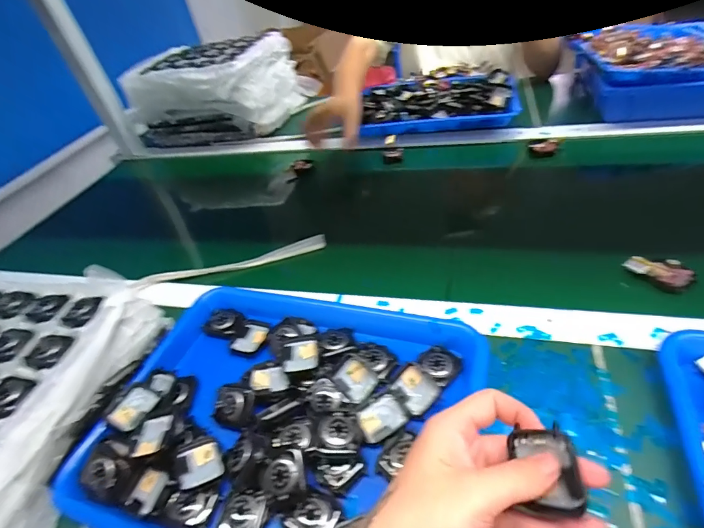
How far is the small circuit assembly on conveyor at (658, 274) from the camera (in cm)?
42.1
